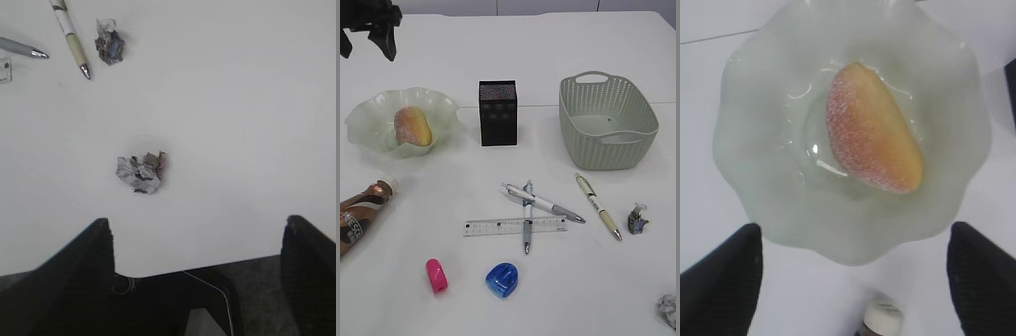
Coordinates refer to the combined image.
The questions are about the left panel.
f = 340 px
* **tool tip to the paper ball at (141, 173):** 0.222 m
